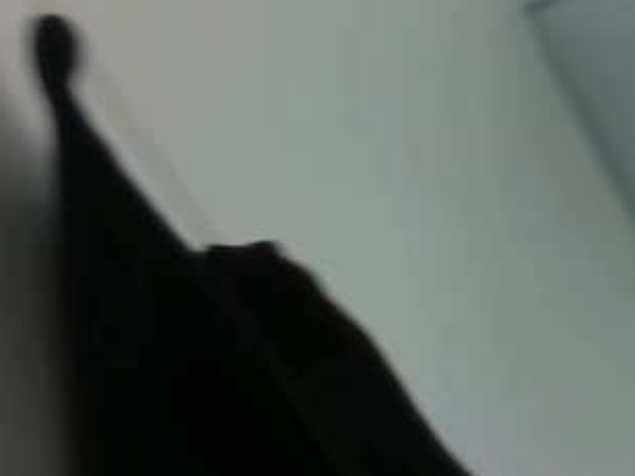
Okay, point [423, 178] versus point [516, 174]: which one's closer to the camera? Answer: Looks like point [423, 178].
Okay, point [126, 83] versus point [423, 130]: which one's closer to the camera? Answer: Looks like point [126, 83].
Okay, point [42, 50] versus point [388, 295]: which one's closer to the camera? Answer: Looks like point [42, 50].
